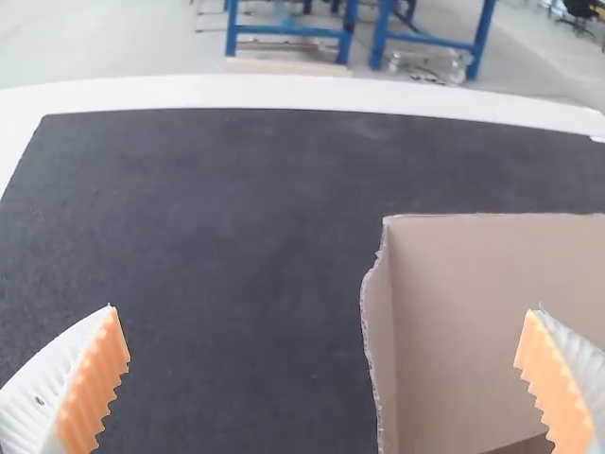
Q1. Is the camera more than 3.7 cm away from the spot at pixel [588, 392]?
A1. Yes.

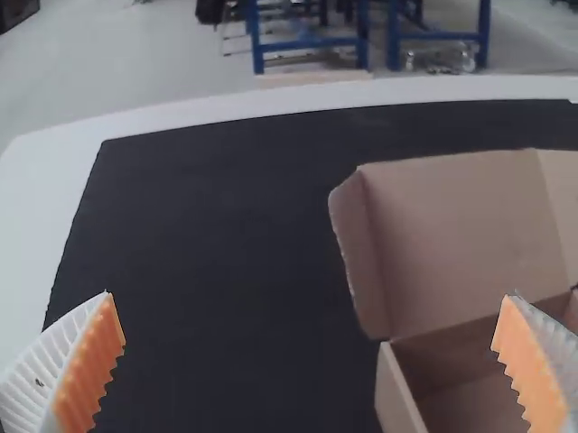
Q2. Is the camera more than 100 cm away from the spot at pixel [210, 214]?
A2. No.

